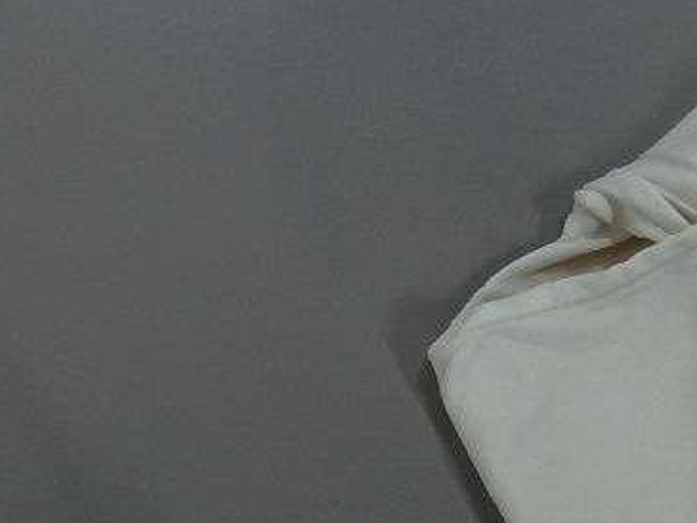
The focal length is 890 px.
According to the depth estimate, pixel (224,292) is 0.27 m from the camera.
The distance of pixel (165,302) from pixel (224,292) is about 0.02 m.
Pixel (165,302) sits 0.26 m from the camera.
